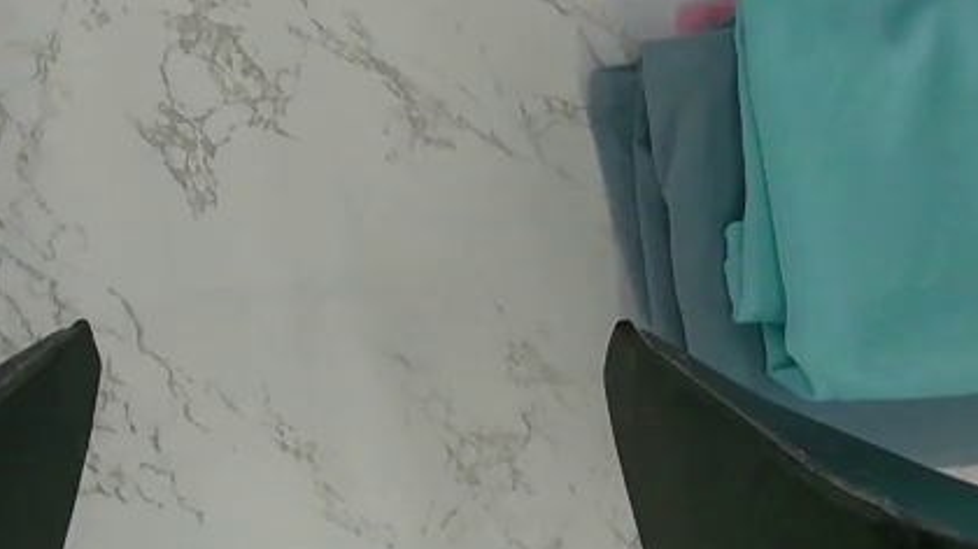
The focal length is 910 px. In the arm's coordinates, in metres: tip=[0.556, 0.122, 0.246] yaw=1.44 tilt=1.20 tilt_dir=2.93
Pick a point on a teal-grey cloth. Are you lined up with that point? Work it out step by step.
Teal-grey cloth: at (918, 250)
Going straight down, the gripper lands at: (244, 456)
Gap right in the picture ≈ 0.234 m
Gap up in the picture ≈ 0.066 m
Picture right, in the arm's axes = (cos(yaw), sin(yaw)) = (cos(1.44), sin(1.44)) = (0.130, 0.991)
Picture up, in the arm's axes = (-sin(yaw), cos(yaw)) = (-0.991, 0.130)
Move = gap right × picture right + gap up × picture up = 0.234 × (0.130, 0.991) + 0.066 × (-0.991, 0.130) = (-0.035, 0.240) m
Target = tip + move = (0.556, 0.122) + (-0.035, 0.240) = (0.521, 0.362) m
Length of the move = √((-0.035)² + 0.240²) = 0.243 m
Lined up (within 0.02 m)? 0.243 ≥ 0.02, so no
